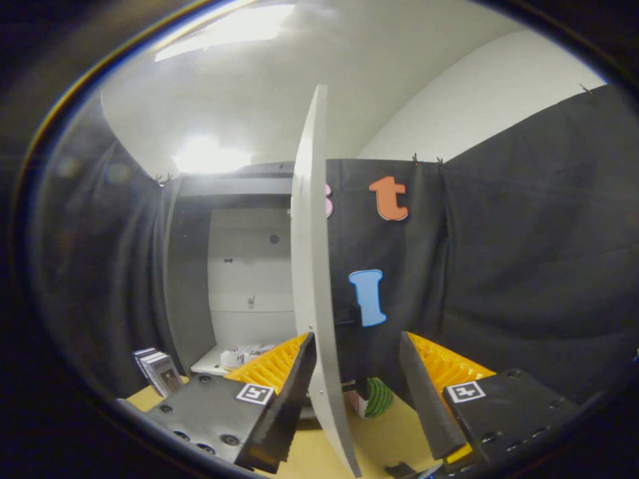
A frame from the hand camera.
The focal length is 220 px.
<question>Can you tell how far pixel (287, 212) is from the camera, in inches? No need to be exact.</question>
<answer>34 in</answer>
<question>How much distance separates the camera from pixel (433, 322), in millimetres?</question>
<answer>868 mm</answer>
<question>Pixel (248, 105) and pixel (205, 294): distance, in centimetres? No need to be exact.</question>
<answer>183 cm</answer>
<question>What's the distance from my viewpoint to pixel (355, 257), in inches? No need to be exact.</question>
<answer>38 in</answer>
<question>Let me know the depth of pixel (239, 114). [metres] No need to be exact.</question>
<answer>1.65 m</answer>
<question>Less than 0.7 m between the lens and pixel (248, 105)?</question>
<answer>No</answer>
